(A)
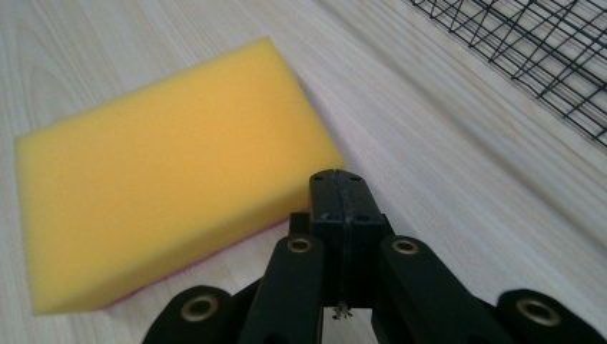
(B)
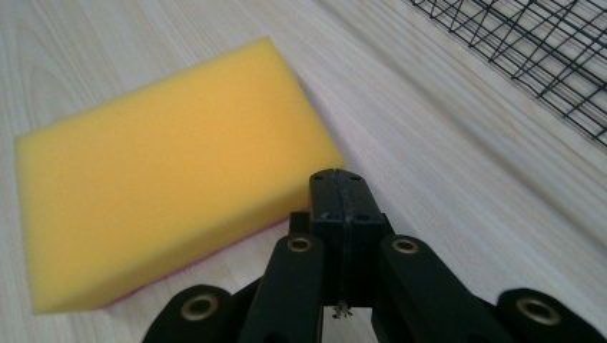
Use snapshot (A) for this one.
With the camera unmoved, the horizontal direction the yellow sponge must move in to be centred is right.
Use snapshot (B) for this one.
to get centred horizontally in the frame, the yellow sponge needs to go right.
